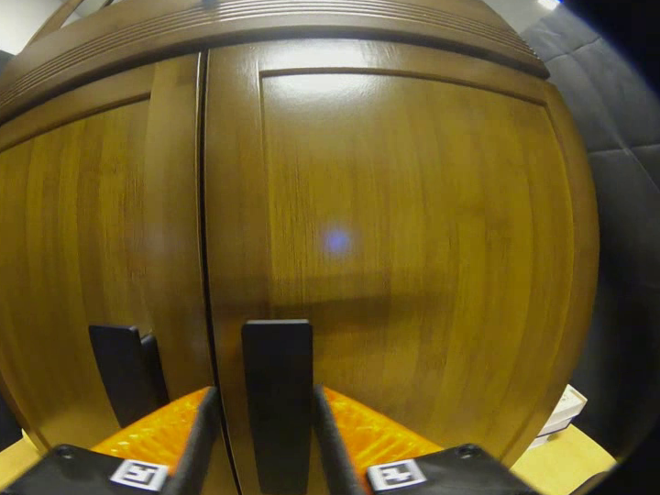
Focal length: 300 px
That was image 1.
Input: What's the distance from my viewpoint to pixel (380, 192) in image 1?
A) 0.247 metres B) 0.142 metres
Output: B
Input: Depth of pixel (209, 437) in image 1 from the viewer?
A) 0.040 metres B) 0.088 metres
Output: B
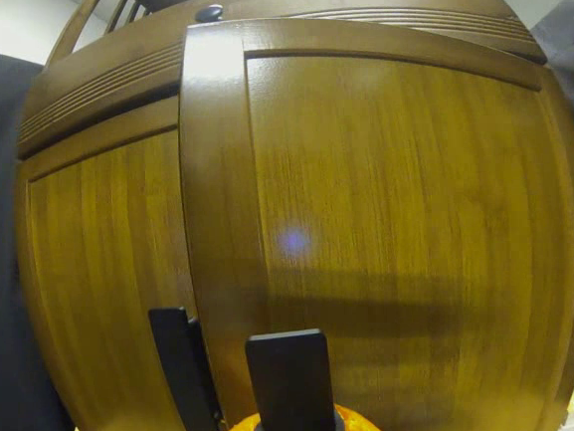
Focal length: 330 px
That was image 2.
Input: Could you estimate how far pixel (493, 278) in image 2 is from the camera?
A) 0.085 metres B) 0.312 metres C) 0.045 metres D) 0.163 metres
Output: D
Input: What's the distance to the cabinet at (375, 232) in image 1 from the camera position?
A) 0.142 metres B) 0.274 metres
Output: A
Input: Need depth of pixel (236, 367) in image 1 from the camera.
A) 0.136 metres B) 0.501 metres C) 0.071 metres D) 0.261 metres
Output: A
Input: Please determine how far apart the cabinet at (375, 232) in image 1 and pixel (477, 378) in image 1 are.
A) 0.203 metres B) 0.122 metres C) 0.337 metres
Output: B
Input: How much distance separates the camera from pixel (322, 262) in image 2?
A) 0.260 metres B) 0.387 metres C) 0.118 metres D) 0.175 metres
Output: D
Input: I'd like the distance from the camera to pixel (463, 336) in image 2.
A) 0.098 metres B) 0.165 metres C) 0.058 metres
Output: B
